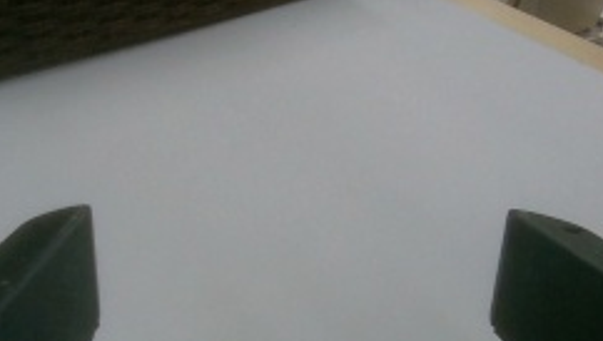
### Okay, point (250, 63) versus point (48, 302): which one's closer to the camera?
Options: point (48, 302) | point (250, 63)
point (48, 302)

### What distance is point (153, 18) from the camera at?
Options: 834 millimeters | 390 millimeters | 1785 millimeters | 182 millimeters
390 millimeters

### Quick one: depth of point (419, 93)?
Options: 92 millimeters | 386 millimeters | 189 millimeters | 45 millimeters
386 millimeters

